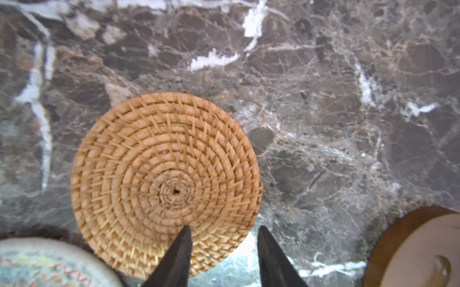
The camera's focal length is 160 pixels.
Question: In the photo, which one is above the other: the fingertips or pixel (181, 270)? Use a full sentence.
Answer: In the photo, the fingertips are above pixel (181, 270).

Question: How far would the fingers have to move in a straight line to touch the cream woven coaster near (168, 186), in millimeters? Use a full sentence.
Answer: Measured from the fingertips, the cream woven coaster near (168, 186) is 42mm away.

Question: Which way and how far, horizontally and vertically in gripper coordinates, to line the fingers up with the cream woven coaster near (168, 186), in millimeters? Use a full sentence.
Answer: The sideways and vertical offset from the gripper's axis to the cream woven coaster near (168, 186) is 32mm left and 26mm up.

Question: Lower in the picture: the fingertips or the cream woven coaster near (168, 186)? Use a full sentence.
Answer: In the picture, the fingertips appear lower than the cream woven coaster near (168, 186).

